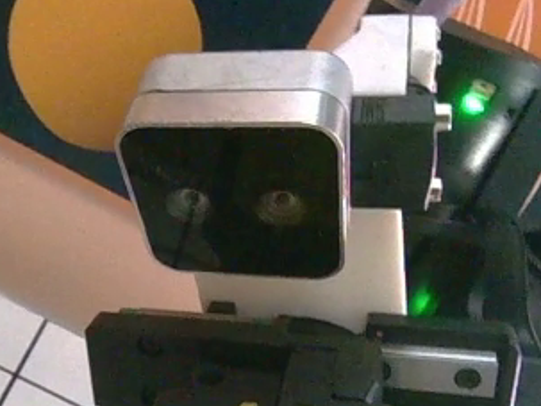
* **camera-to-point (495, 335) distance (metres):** 0.17
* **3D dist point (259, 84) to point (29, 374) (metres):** 0.50
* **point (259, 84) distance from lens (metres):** 0.13
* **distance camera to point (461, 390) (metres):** 0.17
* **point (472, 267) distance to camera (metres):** 0.24
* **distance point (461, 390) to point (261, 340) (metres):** 0.05
